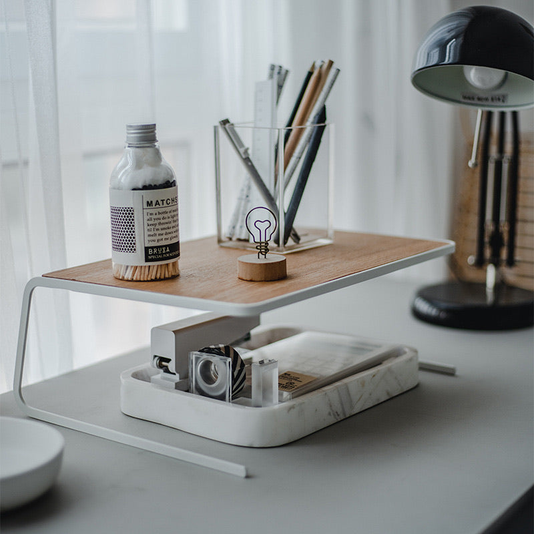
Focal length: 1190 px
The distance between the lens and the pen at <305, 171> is 110.9 cm.
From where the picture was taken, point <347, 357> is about 107.8 cm away.
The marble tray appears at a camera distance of 94.4 cm.
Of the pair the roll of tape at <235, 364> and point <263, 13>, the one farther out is point <263, 13>.
